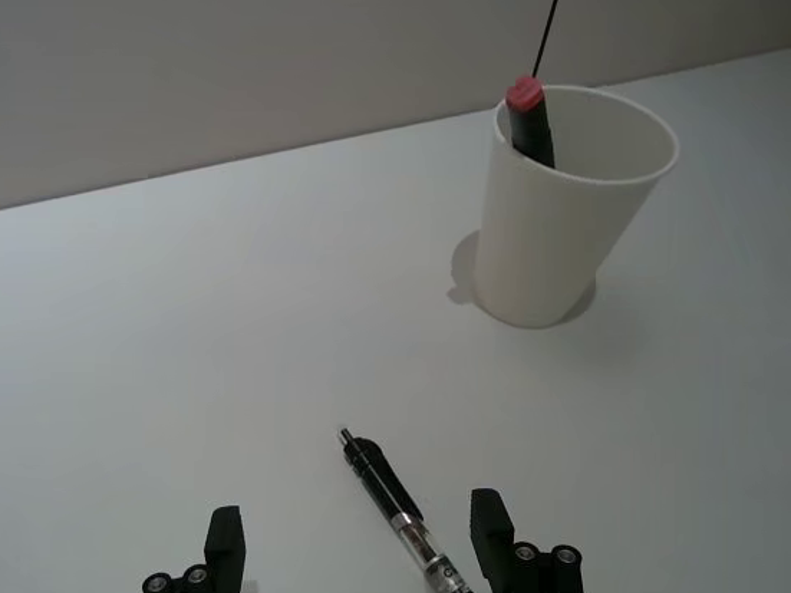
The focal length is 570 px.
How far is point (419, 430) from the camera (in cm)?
29.8
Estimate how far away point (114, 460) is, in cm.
28.0
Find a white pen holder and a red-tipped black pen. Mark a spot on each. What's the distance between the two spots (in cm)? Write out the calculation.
White pen holder: pixel (570, 211), depth ≈ 26.2 cm
Red-tipped black pen: pixel (534, 119), depth ≈ 24.1 cm
Offset in the image plane ≈ 4.2 cm
Depth offset = 26.2 − 24.1 = 2.1 cm
Straight-line distance = √(offset in the image plane² + depth offset²) = √(4.2² + 2.1²) = 4.7 cm
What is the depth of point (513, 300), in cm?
32.7
